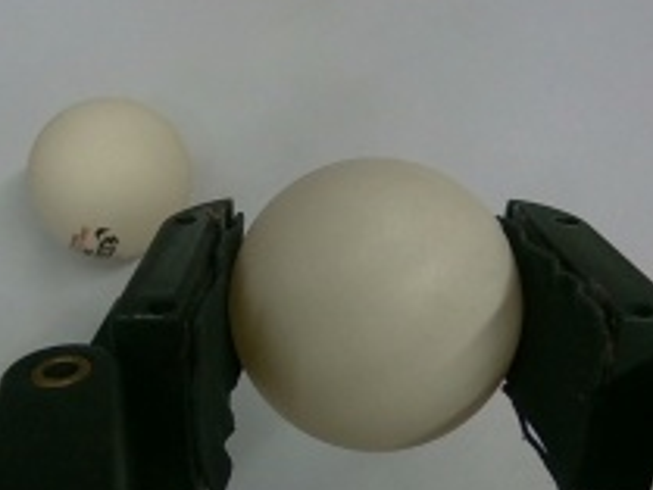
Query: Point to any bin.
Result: No bin in view, so I can't say.
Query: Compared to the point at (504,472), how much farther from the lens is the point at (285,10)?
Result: About 2.1 inches.
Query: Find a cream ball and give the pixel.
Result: (373,307)
